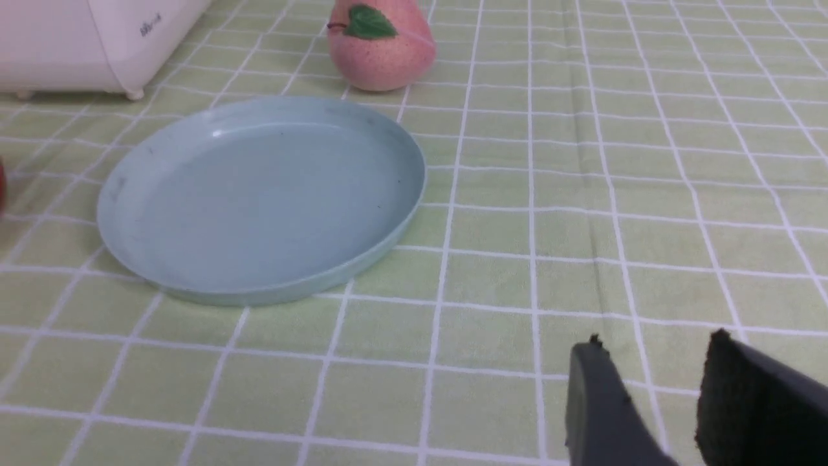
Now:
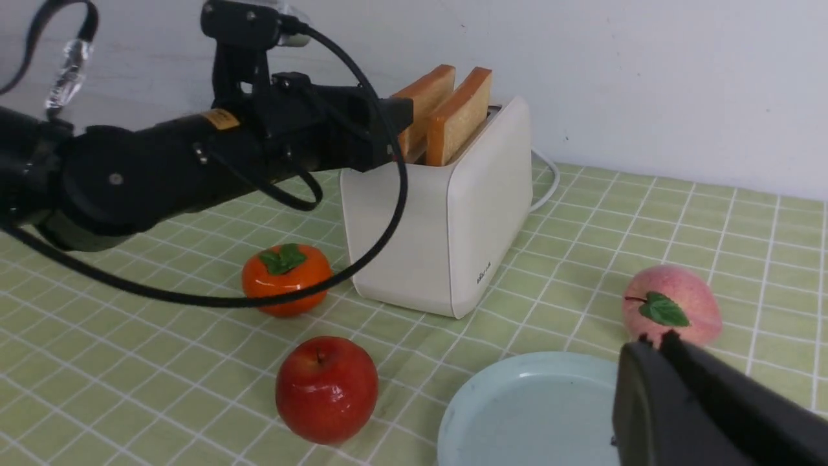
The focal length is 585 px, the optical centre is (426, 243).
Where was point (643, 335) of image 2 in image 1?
[354, 68]
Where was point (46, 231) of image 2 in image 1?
moved
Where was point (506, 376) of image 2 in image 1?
[196, 136]
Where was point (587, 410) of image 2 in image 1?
[300, 151]
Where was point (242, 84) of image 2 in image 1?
moved
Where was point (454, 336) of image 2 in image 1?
[130, 119]
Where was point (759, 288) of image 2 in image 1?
[473, 30]
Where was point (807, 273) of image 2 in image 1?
[517, 14]
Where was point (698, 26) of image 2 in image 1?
out of view
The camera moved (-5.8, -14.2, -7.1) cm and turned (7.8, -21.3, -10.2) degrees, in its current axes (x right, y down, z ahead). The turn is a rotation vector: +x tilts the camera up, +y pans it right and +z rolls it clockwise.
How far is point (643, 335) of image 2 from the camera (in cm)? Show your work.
Match in image 1: (354, 68)
Lens distortion: small
Without the rotation = (354, 68) rotated by (-7.8, 21.3, 10.2) degrees = (599, 158)
Parallax in y = 158 - 335 = -177 px
Pixels from centre = 158 - 243 = -85 px
Depth = (focal length × move down - pixels from centre × move ahead) / parallax = (585 × (-14.2) - (-85) × (-7.1)) / (-177) = (-8307 - 603.5) / (-177) = -8910.5 / (-177) = 50.3 cm
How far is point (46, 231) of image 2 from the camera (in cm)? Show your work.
Match in image 1: it moved, so can't triangulate
Depth by eye ≈ 32.3 cm
